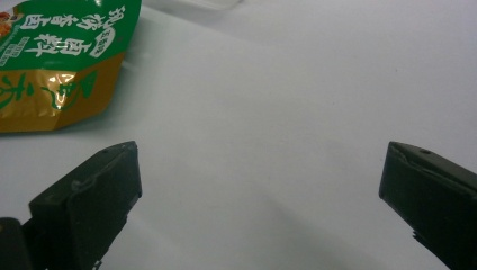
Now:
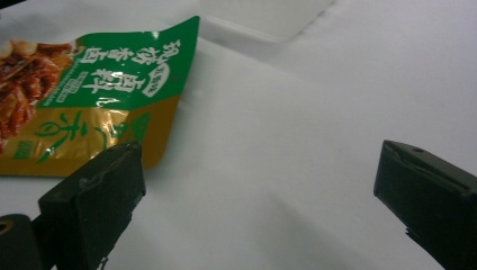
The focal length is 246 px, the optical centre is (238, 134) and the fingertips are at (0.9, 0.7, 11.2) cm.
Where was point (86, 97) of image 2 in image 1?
[29, 60]
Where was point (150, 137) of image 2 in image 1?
[97, 92]
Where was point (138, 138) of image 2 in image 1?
[86, 93]
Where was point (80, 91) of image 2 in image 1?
[22, 55]
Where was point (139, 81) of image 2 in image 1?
[86, 44]
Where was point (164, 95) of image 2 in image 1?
[109, 54]
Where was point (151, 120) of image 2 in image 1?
[98, 77]
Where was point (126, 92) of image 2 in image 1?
[73, 55]
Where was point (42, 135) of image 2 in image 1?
out of view
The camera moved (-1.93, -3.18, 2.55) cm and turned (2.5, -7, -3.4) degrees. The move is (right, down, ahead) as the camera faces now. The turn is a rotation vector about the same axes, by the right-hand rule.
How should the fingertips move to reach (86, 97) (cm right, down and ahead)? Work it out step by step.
Same point in image 1: (29, 60)
Lens distortion: small
With the camera's turn undone = (29, 60) rotated by (-2.5, 7, 3.4) degrees = (82, 67)
Disparity in y = 67 - 97 = -30 px
Pixels from centre = 67 - 134 = -67 px
Depth = (focal length * move down - pixels from centre * move ahead) / disparity = (246 * (-3.18) - (-67) * 2.55) / (-30) = (-782.28 - (-170.85)) / (-30) = -611.43 / (-30) = 20.4 cm
Right of the camera ≈ -12.8 cm
Down from the camera ≈ -3.1 cm
Offset = (right, down, depth) - fingertips = (-12.8, -3.1, 20.4) - (0.9, 0.7, 11.2) = (-13.7, -3.8, 9.2) cm
Between the fingers? no
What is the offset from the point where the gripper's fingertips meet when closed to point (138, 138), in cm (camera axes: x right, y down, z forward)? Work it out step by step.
Same point in image 1: (86, 93)
Lens distortion: small
With the camera's turn undone = (86, 93) rotated by (-2.5, 7, 3.4) degrees = (128, 99)
Disparity in y = 99 - 138 = -39 px
Pixels from centre = 99 - 134 = -35 px
Depth = (focal length * move down - pixels from centre * move ahead) / disparity = (246 * (-3.18) - (-35) * 2.55) / (-39) = (-782.28 - (-89.25)) / (-39) = -693.03 / (-39) = 17.8 cm
Right of the camera = (x - centre x) * depth / focal length = (138 - 238) * 17.8 / 246 = -7.2 cm
Down from the camera = (y - centre y) * depth / focal length = (138 - 134) * 17.8 / 246 = 0.3 cm
Offset = (right, down, depth) - fingertips = (-7.2, 0.3, 17.8) - (0.9, 0.7, 11.2) = (-8.1, -0.4, 6.6) cm
Between the fingers? no
